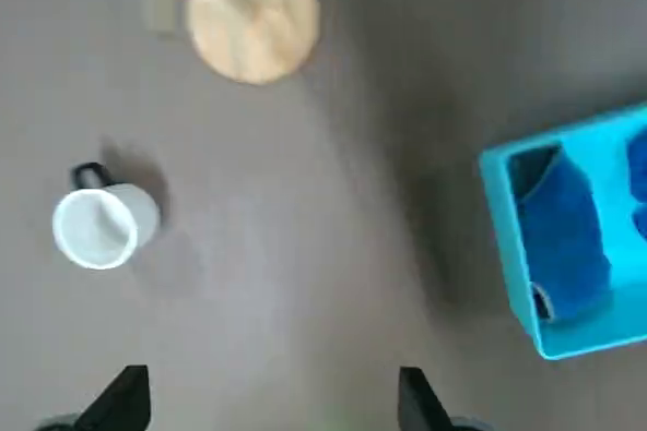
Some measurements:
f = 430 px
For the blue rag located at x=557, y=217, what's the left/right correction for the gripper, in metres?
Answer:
My estimate is 0.296m to the right.
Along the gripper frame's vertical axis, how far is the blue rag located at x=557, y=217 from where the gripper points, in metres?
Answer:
Move the gripper 0.029m up.
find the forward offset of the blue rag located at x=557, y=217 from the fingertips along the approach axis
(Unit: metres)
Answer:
Approximately 0.333m.
